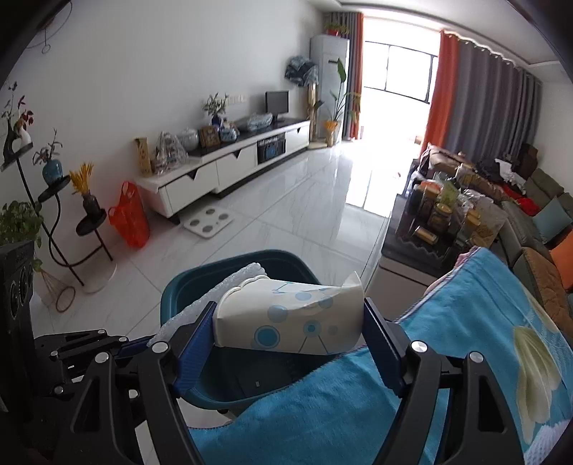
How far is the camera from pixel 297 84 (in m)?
2.346

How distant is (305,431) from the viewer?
108 mm

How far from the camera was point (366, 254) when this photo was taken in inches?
51.25

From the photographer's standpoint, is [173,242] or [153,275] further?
[173,242]

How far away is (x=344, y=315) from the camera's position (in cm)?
9.9

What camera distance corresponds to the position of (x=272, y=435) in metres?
0.106

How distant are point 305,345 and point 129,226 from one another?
1.436 m

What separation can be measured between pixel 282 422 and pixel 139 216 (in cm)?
150.0

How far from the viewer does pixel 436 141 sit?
2.409 metres

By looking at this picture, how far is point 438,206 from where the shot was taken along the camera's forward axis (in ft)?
2.518

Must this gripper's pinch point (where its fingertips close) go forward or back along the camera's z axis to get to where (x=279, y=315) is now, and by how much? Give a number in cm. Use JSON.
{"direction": "back", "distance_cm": 3.3}

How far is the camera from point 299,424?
11.2cm

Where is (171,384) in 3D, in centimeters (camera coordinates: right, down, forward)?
(-3.7, 4.4, 5.3)

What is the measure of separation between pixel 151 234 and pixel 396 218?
1.531 metres

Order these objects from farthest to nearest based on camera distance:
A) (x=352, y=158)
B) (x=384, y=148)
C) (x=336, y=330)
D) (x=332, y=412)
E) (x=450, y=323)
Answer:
(x=384, y=148)
(x=352, y=158)
(x=450, y=323)
(x=332, y=412)
(x=336, y=330)

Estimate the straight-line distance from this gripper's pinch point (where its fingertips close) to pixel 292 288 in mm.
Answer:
22

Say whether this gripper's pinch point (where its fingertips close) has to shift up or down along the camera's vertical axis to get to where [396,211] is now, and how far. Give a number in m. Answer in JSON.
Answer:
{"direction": "up", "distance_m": 0.209}

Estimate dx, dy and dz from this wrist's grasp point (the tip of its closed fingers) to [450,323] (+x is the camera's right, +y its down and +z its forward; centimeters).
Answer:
(15.8, 3.7, 3.5)

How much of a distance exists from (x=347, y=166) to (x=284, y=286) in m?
2.516

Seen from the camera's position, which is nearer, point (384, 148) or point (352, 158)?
point (352, 158)

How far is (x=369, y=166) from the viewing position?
7.911 ft

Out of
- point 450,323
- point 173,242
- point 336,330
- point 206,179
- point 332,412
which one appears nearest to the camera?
point 336,330

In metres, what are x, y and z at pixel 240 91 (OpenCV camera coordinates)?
(-0.479, -1.562, 1.741)

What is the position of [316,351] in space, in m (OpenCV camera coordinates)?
(0.014, 0.049, 0.097)

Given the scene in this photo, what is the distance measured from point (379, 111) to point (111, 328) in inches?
160.19

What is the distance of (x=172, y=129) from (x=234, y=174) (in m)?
0.668

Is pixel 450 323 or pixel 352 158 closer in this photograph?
pixel 450 323
